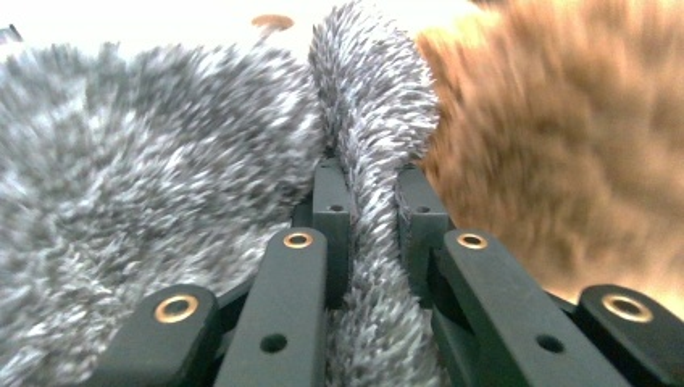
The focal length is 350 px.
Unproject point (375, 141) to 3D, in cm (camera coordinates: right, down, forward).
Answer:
(1.0, -1.5, 10.2)

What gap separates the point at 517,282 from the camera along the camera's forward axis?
6.1 cm

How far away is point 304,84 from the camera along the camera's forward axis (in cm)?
12.0

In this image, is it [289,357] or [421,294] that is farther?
[421,294]

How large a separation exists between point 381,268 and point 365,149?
35 mm

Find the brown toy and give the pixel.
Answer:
(563, 137)

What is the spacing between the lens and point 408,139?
0.344 ft

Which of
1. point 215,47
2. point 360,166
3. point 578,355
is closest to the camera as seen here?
point 578,355

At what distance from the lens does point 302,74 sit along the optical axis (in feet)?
0.40

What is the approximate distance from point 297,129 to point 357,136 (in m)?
0.03

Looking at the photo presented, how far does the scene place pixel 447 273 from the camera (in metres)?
0.07

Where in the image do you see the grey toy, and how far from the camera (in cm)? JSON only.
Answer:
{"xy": [367, 162], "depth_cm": 9.8}

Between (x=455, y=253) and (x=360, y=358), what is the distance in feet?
0.12

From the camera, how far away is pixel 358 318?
8.4 cm

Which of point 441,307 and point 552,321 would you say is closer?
point 552,321

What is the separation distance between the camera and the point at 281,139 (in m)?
0.12

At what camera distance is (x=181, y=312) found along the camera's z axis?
0.06 m

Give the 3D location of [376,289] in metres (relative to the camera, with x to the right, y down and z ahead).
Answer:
(0.008, 0.022, 0.082)
